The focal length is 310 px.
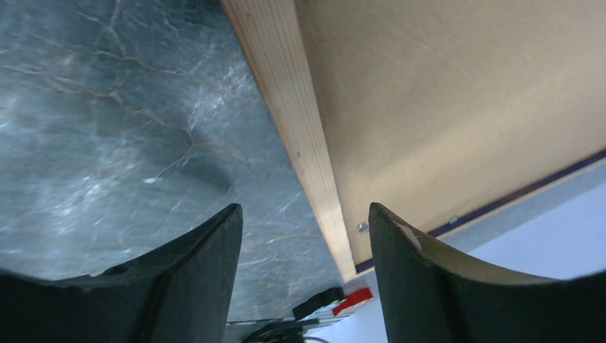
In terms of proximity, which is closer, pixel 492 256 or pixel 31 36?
pixel 31 36

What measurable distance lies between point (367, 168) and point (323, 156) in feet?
0.14

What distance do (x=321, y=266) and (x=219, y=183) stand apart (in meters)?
0.21

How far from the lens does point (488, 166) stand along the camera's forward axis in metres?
0.26

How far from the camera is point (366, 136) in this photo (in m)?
0.15

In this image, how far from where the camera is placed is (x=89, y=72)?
3.24 inches

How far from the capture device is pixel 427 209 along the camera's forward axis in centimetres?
29.2

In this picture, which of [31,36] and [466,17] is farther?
[466,17]

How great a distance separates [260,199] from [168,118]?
0.247ft

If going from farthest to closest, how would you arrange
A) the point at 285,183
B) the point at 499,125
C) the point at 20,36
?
the point at 499,125, the point at 285,183, the point at 20,36

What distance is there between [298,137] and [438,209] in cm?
22.9

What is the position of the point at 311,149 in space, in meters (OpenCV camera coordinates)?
(0.001, -0.010, 0.138)

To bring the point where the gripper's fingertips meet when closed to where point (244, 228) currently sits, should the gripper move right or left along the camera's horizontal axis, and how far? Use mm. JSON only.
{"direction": "left", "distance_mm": 37}

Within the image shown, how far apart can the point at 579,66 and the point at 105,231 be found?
0.27 metres

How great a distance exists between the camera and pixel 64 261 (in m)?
0.14

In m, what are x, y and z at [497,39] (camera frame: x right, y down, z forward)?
(0.081, -0.057, 0.132)

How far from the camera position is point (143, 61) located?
0.280 ft

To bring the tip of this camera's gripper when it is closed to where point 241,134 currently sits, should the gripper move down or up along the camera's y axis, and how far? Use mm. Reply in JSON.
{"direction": "up", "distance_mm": 34}

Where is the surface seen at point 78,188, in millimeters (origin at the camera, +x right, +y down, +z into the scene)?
(-84, 6, 113)

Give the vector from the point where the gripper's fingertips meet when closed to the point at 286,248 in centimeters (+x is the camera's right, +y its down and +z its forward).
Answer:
(-1.4, 4.0, 9.1)

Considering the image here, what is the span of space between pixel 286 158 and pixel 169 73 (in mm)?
68

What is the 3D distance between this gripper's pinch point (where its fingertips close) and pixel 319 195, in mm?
27

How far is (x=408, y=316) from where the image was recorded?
3.56 inches

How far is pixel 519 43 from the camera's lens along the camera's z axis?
0.14 m

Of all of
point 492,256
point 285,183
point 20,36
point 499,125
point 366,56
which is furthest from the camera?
point 492,256

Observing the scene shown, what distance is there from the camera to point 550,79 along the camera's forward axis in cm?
18.0
